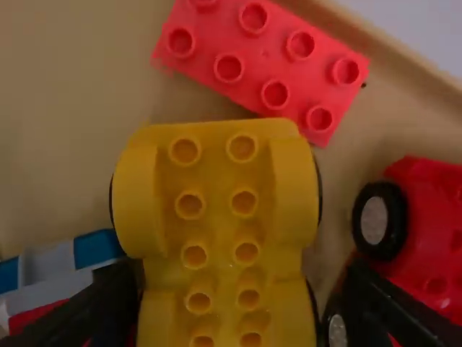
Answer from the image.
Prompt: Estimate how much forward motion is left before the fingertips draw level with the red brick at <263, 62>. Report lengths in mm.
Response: 26

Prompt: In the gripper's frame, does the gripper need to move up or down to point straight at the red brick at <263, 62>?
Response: up

